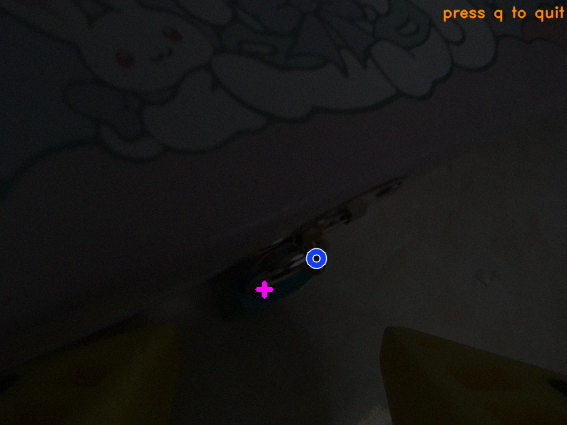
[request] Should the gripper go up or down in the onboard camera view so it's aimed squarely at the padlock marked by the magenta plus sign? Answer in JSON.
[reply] {"estimate": "up"}
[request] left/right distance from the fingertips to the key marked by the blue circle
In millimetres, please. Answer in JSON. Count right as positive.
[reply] {"right_mm": 9}
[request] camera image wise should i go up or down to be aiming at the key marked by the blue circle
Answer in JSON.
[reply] {"estimate": "up"}
